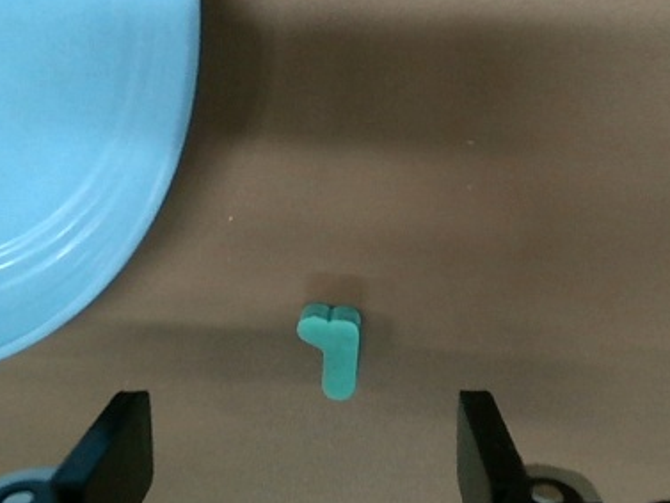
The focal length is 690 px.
Q1. to get to the blue plate at (112,260), which way does the gripper go and how far on each axis
No need to be exact.
A1. left 4cm; up 4cm; back 1cm

